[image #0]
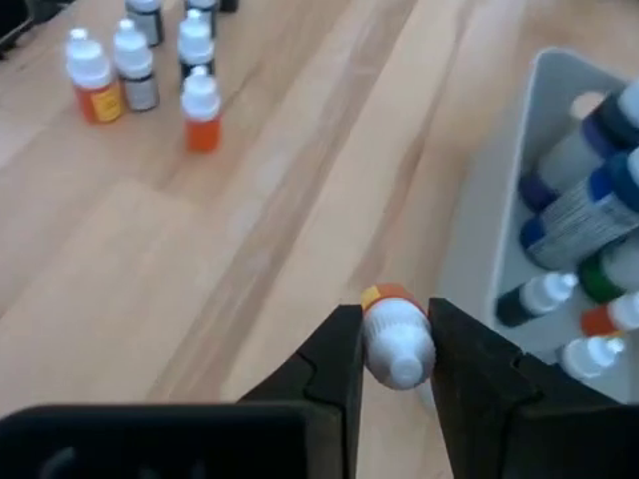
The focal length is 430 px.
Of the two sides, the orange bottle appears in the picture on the left.
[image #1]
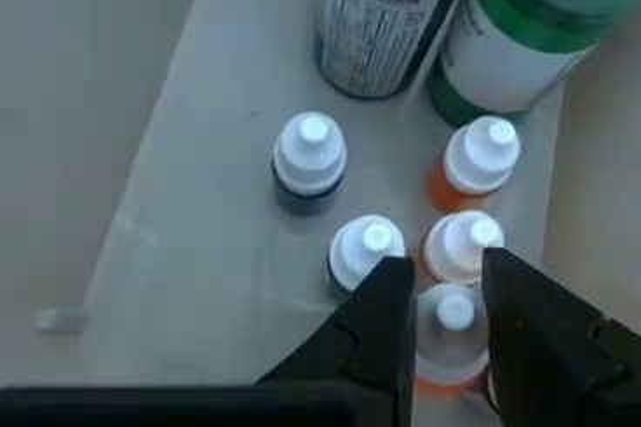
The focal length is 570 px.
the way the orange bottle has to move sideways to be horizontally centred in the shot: left.
